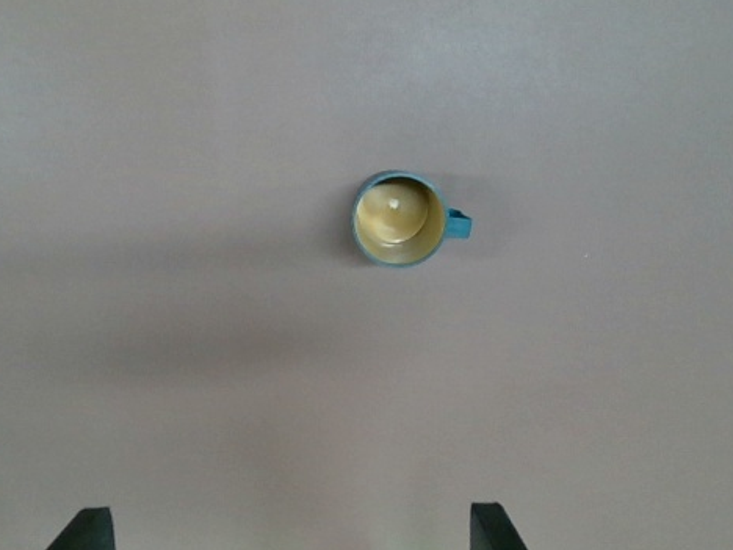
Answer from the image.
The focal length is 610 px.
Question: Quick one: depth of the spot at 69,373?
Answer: 653 millimetres

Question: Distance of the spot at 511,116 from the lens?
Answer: 596 millimetres

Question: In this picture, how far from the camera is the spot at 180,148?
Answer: 599 millimetres

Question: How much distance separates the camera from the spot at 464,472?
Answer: 683 millimetres

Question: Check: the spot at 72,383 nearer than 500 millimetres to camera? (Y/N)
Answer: N

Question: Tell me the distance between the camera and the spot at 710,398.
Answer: 665 millimetres

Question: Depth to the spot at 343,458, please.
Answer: 679 millimetres

